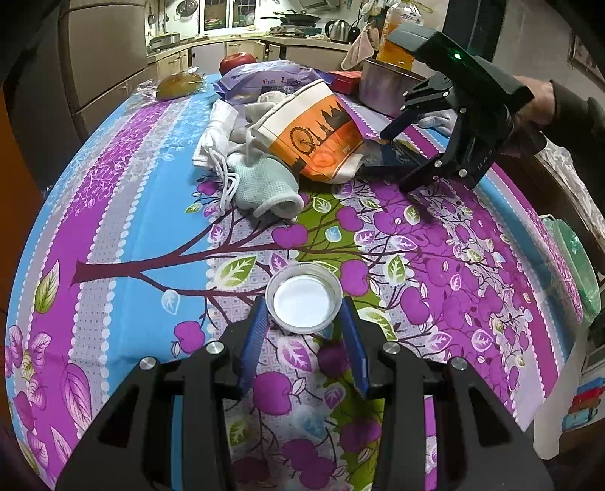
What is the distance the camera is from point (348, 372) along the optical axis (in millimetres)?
109

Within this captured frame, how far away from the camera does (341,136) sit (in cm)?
17.8

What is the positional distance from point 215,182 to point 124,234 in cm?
8.9

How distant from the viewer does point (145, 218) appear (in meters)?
0.15

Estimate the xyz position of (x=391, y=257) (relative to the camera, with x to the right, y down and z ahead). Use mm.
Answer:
(61, 6, 156)

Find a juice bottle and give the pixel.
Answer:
(397, 56)

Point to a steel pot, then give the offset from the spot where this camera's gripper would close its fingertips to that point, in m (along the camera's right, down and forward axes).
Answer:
(382, 91), offset (0.127, -0.294, 0.169)

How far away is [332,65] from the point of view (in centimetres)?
114.1

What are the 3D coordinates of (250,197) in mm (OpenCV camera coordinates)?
(-37, -35, 149)

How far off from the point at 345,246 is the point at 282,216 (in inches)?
1.86

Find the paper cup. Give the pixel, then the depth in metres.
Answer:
(318,132), 0.169 metres

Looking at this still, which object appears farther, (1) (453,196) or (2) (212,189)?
(1) (453,196)

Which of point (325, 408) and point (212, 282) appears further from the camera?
point (212, 282)

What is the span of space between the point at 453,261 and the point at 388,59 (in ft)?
1.59

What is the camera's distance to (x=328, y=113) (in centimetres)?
17.3

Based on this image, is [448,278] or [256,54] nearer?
[448,278]

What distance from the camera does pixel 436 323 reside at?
12.9 cm

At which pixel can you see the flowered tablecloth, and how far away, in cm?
[132, 212], 15.3 cm

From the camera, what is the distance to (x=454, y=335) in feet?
0.41

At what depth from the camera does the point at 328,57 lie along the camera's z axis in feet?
3.58

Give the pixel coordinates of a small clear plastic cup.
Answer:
[304,302]

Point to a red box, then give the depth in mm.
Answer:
(344, 81), 344 mm

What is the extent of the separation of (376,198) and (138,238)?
0.20m
